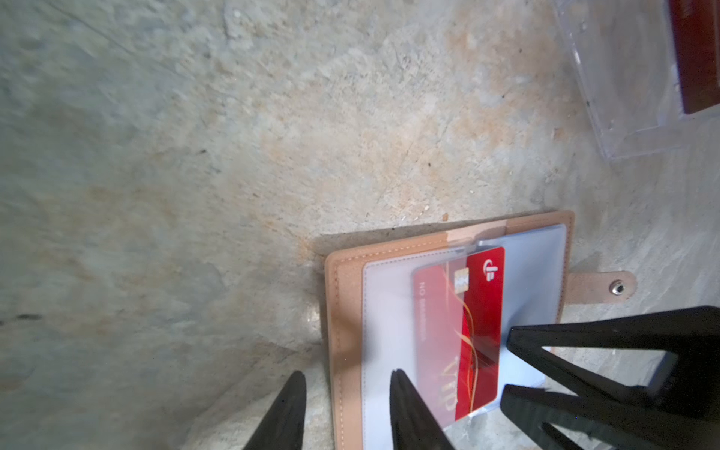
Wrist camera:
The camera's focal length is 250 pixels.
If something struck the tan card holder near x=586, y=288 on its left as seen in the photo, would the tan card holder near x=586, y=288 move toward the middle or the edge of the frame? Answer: the edge
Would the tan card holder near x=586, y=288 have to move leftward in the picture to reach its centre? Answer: yes
